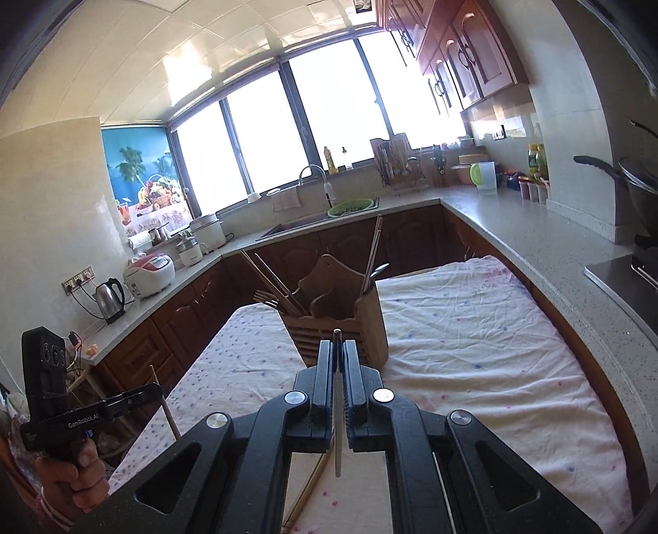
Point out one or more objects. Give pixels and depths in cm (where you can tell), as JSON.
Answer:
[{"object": "thin metal chopstick", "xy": [337, 431]}, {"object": "sink", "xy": [312, 220]}, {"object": "kettle", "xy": [109, 300]}, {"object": "counter", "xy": [535, 234], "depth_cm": 50.6}]

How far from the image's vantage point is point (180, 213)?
205.6 cm

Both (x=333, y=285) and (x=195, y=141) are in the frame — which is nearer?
(x=333, y=285)

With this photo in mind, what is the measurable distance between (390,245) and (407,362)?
1.077 m

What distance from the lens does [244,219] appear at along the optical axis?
6.772 feet

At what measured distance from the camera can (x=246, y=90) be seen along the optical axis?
1707mm

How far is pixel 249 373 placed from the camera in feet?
1.523

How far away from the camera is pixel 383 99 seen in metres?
1.602

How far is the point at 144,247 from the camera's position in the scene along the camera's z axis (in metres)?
1.499

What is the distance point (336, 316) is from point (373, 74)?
81.77 inches

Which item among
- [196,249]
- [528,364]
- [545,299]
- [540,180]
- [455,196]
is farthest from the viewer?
[196,249]

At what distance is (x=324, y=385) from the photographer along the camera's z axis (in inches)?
3.41

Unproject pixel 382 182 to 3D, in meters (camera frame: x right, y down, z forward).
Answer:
(0.349, -0.720, 1.712)

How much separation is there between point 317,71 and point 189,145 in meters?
1.434

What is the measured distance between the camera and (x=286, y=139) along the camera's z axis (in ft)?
6.185

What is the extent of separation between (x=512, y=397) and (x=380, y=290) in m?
0.406

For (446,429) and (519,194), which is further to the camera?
(519,194)

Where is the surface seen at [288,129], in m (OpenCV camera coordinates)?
(-0.384, -1.292, 1.843)
